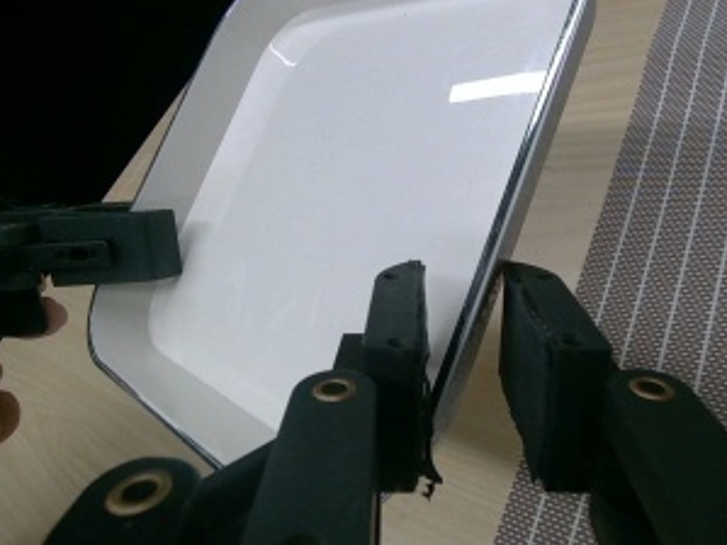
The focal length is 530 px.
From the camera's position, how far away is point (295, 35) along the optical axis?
0.21 m

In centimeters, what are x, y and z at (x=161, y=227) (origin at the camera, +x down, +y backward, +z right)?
(-1.5, -18.6, -6.8)

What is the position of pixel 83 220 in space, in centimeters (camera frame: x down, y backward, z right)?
(-1.7, -17.8, -8.9)

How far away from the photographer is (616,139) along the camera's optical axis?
0.24 meters

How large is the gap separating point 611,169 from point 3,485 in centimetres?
42.7

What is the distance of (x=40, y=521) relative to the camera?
332mm

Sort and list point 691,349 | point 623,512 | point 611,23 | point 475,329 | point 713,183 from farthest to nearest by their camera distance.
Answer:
1. point 611,23
2. point 713,183
3. point 691,349
4. point 475,329
5. point 623,512

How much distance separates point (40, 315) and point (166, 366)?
0.231 ft

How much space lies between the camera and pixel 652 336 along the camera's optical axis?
0.18 metres

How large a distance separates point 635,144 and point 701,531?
222 millimetres

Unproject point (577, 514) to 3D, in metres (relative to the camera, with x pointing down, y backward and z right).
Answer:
(0.080, -0.168, 0.071)

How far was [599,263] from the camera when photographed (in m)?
0.21

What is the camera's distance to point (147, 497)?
59 millimetres

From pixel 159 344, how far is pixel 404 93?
121 millimetres

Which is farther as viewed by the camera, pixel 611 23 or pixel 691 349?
pixel 611 23

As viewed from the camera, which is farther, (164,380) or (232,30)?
(232,30)

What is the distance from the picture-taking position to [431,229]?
13.2 cm

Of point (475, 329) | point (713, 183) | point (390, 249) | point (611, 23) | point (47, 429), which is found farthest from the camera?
point (47, 429)

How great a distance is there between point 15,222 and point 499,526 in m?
0.19

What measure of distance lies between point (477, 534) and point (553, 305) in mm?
137

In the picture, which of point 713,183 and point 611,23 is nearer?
point 713,183

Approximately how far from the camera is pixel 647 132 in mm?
228

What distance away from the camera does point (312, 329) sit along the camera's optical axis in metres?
0.15
